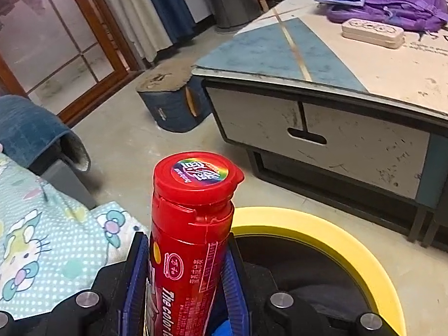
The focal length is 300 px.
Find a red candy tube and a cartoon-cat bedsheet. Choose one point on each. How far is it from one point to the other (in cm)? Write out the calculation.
Red candy tube: at (195, 185), depth ~ 9.1 cm
Cartoon-cat bedsheet: at (51, 245), depth ~ 27.2 cm
Difference across the image ~ 15.2 cm
Depth difference = 27.2 - 9.1 = 18.1 cm
Distance = sqrt(difference across the image**2 + depth difference**2) = sqrt(15.2**2 + 18.1**2) = 23.6 cm
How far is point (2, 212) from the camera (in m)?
0.359
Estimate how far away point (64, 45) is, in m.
1.899
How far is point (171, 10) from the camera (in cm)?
193.8
